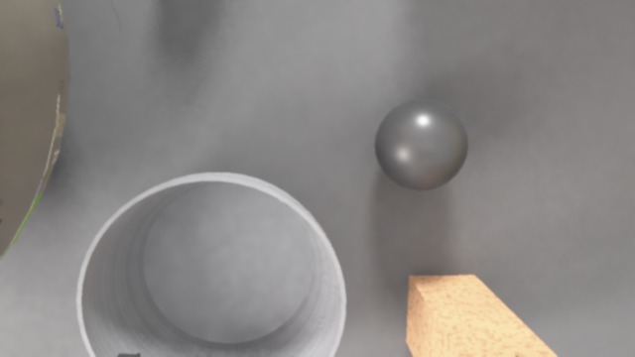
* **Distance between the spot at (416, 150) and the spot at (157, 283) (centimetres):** 14.8
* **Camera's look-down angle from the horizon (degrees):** 80
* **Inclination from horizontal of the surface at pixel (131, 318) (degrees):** 76
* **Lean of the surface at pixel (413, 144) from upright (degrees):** 66
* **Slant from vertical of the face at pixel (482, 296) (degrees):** 0
